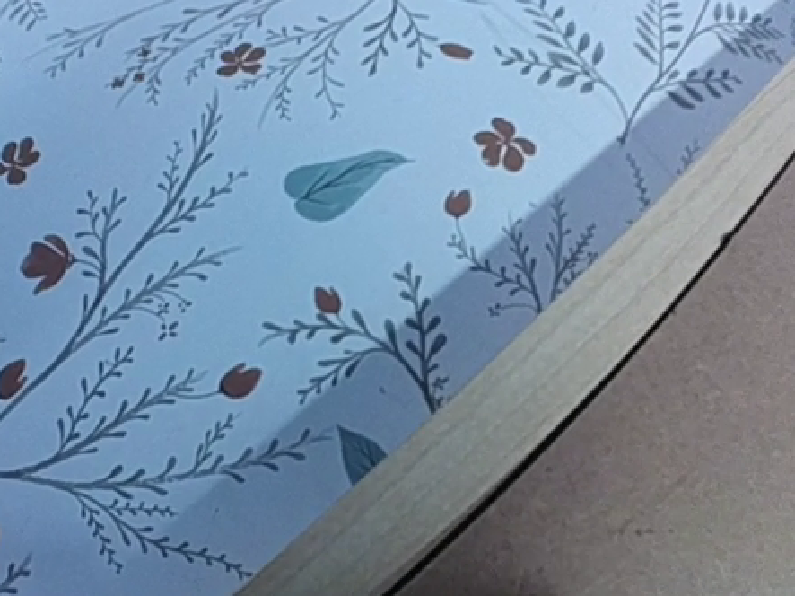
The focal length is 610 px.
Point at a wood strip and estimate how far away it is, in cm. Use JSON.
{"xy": [356, 552], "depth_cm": 10.3}
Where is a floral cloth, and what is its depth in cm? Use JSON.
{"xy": [180, 210], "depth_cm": 15.0}
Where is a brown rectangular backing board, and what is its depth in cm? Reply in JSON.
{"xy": [743, 510], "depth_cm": 10.4}
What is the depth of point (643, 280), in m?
0.118
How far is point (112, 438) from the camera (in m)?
0.133
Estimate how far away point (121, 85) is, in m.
0.162
